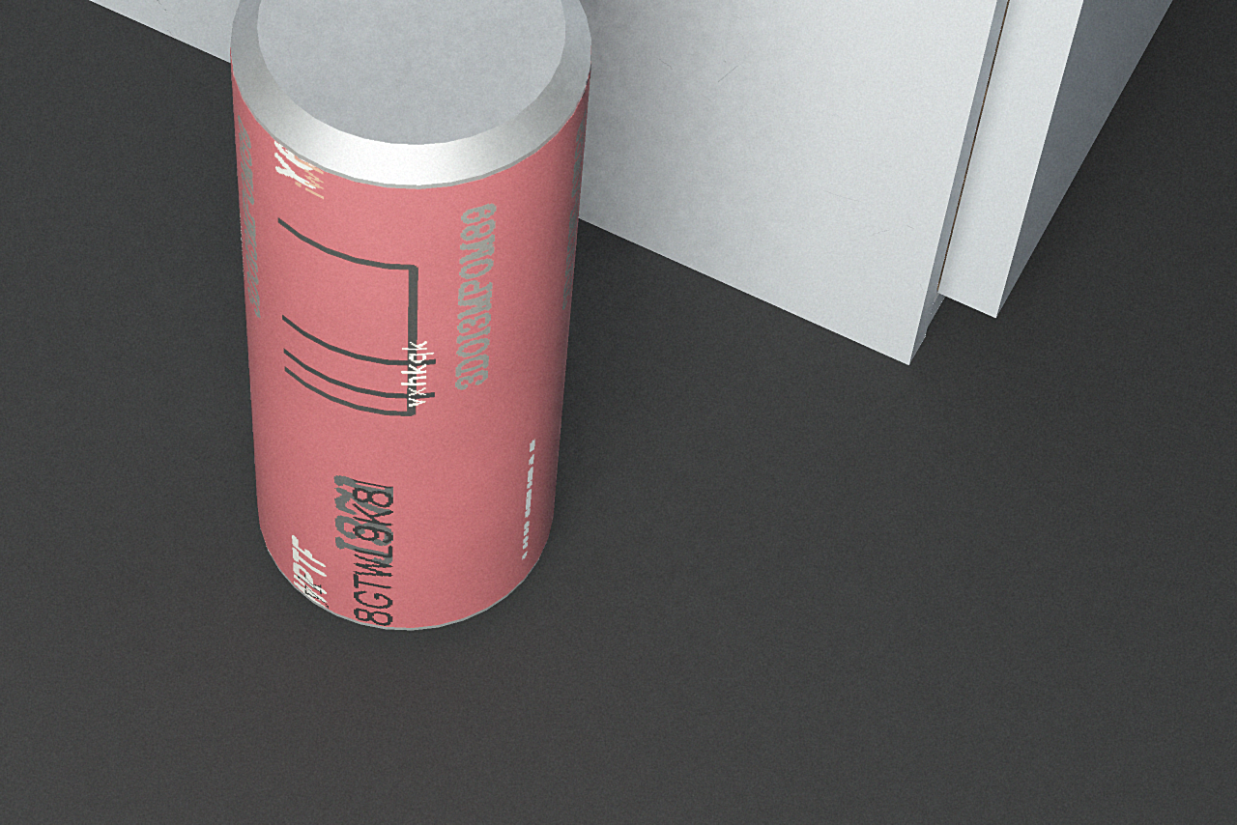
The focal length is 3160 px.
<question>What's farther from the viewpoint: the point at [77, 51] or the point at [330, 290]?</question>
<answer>The point at [77, 51].</answer>
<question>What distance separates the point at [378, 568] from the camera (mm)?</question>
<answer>536 mm.</answer>
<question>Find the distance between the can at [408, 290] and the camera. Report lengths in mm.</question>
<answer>470 mm.</answer>
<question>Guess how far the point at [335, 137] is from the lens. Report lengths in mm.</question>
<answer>449 mm.</answer>
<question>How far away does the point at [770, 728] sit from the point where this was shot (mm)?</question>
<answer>551 mm.</answer>
